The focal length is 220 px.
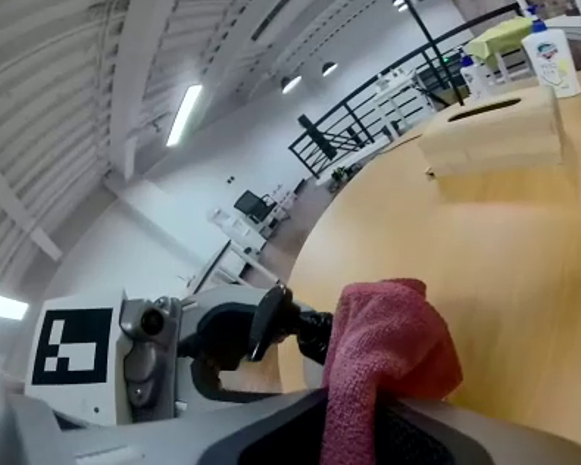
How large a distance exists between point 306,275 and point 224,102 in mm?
5642

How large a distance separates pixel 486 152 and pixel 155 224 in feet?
14.171

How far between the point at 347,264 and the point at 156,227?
4074mm

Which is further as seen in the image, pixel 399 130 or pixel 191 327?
pixel 399 130

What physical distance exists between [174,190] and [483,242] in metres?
4.606

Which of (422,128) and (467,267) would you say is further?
(422,128)

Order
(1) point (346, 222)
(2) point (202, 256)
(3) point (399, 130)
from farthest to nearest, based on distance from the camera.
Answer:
1. (2) point (202, 256)
2. (3) point (399, 130)
3. (1) point (346, 222)

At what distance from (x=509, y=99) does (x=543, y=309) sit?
0.329 metres

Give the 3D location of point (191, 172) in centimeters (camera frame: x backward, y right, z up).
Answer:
(-433.8, -187.7, 114.9)

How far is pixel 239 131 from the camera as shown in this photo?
497.6cm

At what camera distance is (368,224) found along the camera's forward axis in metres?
0.449

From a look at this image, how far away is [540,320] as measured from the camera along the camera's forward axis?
10.0 centimetres

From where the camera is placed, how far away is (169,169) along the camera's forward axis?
4164 mm

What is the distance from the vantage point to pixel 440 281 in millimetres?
217

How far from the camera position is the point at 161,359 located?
12.9cm

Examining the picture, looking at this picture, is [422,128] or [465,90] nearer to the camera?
[422,128]

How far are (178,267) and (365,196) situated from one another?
3817 mm

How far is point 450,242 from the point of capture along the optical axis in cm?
24.3

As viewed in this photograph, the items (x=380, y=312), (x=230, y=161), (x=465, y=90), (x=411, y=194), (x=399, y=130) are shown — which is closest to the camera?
(x=380, y=312)

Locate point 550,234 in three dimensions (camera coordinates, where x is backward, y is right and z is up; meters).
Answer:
(-0.133, 0.261, 0.015)

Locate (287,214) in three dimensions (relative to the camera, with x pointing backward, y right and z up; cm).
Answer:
(-481.9, -6.5, 38.6)

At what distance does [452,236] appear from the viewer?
248mm

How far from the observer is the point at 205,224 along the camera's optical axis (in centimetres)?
416.4
